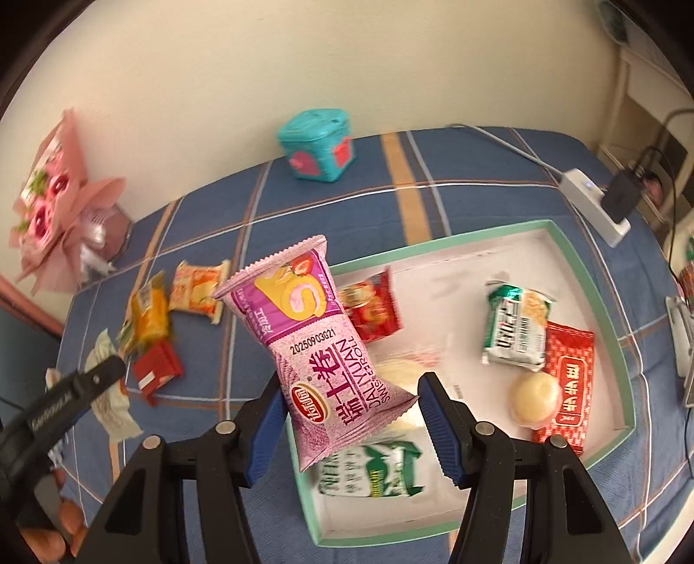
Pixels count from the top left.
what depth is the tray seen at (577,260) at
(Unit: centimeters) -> 19.3 cm.
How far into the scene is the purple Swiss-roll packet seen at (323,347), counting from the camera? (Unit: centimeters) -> 10.3 cm.
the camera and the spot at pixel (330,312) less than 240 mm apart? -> Yes.
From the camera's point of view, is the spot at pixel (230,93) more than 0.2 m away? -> Yes.
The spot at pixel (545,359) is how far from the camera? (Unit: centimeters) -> 18.1 cm.
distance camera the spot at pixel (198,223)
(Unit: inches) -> 14.4 in.
